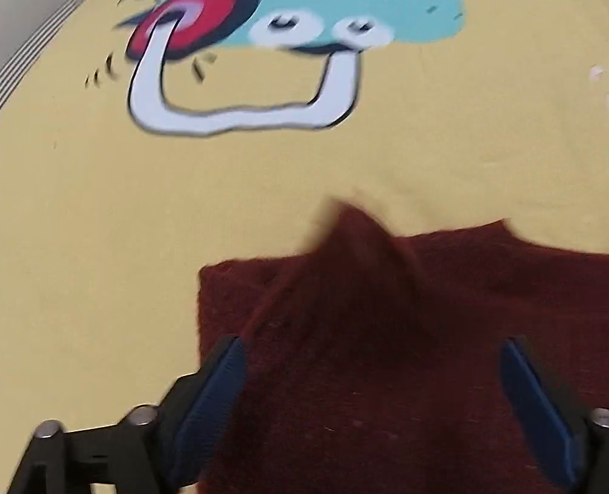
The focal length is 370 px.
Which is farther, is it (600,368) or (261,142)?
(261,142)

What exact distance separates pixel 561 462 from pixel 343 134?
0.894 feet

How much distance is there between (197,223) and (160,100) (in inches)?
6.47

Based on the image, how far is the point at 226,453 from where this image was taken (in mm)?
164

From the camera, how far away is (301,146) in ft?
0.943

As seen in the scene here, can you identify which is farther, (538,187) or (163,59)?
(163,59)

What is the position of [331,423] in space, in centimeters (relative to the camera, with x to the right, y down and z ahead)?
(1.1, 8.6, 16.7)

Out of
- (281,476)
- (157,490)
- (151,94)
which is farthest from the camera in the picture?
(151,94)

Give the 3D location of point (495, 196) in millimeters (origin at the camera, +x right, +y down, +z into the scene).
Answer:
(141, -38, 249)

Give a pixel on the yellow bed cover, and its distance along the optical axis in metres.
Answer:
(67, 225), 0.283 metres

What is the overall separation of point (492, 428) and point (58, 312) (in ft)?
1.013

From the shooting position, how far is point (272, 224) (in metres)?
0.258

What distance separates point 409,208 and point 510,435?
0.164 metres

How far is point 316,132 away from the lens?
0.960ft

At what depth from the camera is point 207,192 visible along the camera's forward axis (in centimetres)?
27.7

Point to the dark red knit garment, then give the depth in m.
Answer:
[489, 345], 0.182 m

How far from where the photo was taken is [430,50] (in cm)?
33.8

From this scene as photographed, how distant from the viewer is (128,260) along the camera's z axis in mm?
258

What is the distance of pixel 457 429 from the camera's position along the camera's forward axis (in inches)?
6.22
